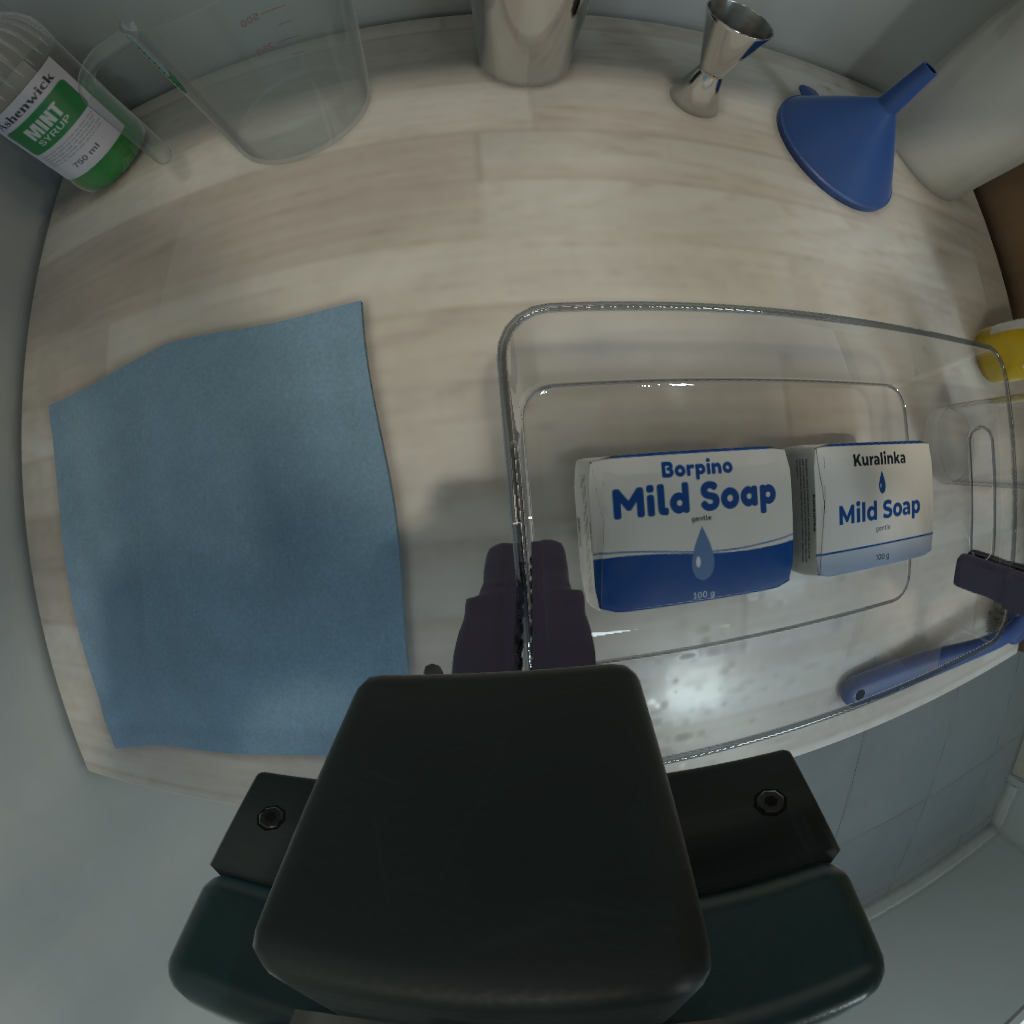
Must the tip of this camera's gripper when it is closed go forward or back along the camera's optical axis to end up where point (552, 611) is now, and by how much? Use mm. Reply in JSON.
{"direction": "back", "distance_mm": 50}

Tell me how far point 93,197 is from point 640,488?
465 millimetres

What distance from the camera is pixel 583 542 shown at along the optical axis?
19.2cm

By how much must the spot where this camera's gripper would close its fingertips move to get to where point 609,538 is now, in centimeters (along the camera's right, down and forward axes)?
(3.1, -0.8, 0.8)

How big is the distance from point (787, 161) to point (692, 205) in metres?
0.108

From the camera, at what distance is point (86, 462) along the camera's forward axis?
23.0cm

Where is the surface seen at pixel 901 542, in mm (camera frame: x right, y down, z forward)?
(195, 15, 181)

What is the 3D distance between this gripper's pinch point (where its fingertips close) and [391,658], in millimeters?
121

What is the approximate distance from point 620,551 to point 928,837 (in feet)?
9.333

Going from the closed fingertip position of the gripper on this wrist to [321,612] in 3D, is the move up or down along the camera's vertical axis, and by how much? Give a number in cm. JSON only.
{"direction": "down", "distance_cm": 3.7}

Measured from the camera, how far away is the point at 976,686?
4.075 feet

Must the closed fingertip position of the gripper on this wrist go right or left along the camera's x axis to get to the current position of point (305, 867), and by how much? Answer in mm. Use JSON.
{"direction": "left", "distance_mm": 21}

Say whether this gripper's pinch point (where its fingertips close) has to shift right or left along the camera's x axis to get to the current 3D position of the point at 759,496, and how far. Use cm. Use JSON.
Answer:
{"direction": "right", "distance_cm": 9.6}

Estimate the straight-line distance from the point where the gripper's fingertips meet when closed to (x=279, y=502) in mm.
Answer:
151

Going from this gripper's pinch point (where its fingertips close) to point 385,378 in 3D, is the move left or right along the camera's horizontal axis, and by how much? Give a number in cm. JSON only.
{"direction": "left", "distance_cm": 7.2}

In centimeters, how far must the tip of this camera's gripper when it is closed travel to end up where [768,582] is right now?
10.4

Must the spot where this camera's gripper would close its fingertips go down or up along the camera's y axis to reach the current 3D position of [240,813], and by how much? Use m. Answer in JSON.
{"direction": "down", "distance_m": 0.025}

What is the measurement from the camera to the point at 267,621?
0.792 feet

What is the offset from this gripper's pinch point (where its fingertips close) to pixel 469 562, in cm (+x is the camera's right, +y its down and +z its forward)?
(-2.8, 0.8, 7.9)

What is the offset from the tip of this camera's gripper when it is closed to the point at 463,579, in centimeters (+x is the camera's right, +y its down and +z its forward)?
(-3.1, 1.7, 8.0)
